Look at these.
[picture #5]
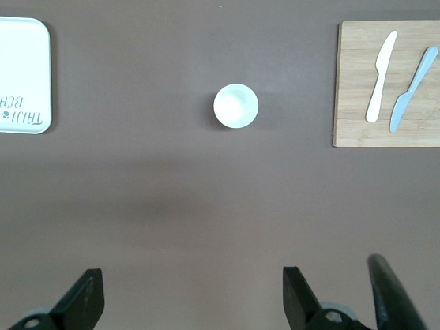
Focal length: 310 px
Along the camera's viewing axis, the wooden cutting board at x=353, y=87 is 23.3 in out.
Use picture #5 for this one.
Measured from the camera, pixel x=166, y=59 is 23.2 in away.
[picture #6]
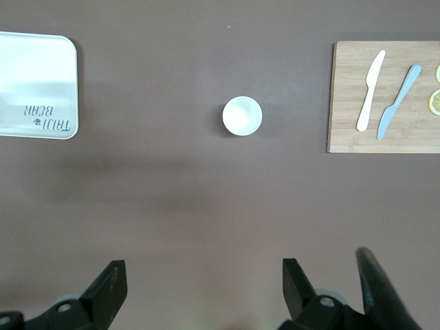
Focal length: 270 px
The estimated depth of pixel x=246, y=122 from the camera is 21.3 in.
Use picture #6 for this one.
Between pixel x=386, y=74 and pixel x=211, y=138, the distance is 15.9 in.
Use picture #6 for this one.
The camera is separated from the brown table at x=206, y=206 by 24.8 in.
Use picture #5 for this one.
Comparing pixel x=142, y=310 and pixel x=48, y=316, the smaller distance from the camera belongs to pixel x=48, y=316.
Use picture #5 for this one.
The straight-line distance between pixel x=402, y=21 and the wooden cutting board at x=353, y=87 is 5.9 in.
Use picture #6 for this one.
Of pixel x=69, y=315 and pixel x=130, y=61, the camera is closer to pixel x=69, y=315.
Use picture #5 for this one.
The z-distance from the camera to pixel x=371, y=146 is 24.1 in.
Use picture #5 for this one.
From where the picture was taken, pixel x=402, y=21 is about 22.5 in away.
